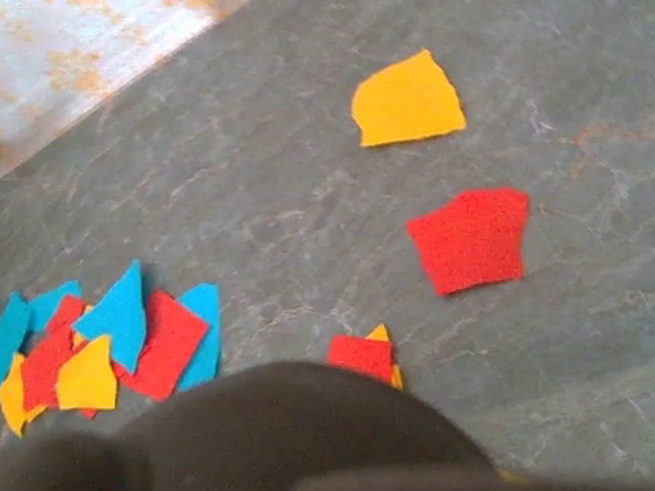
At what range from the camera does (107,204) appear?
0.487 m

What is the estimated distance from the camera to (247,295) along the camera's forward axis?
367mm

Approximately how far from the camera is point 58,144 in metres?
0.571

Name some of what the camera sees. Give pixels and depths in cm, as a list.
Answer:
- orange scrap (407, 101): 35.3 cm

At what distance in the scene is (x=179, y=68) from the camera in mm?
506

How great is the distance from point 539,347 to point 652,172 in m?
0.093

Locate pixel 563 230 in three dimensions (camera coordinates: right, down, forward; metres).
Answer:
(0.109, -0.007, 0.278)

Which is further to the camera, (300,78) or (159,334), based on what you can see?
(300,78)

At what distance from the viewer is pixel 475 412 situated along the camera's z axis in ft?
0.881

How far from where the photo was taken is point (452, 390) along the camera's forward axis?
27.8 cm

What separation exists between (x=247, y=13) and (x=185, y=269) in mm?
223

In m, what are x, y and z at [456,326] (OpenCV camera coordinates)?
(0.062, 0.039, 0.288)

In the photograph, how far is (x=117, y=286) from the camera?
1.403 ft

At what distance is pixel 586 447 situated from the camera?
24.0 cm

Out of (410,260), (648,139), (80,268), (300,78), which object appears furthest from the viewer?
(80,268)

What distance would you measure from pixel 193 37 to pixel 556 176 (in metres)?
0.353

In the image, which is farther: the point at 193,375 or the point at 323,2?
the point at 323,2

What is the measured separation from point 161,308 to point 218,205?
0.260ft
